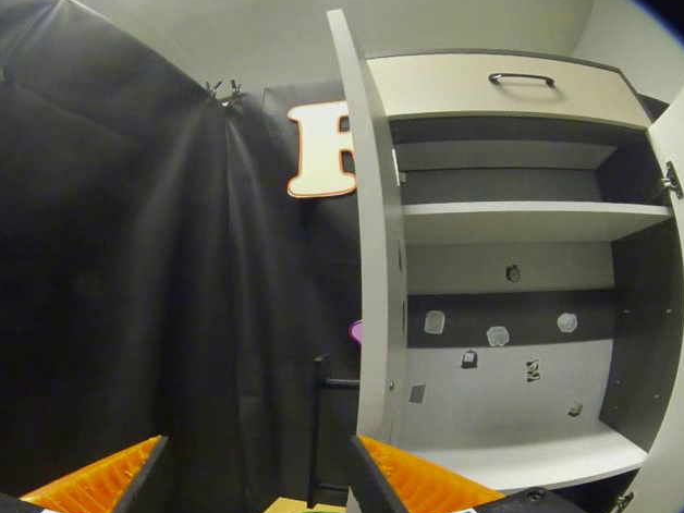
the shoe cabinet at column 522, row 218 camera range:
18 inches.
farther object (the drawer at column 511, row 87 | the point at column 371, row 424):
The drawer at column 511, row 87.
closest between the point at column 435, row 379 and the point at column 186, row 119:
The point at column 435, row 379.
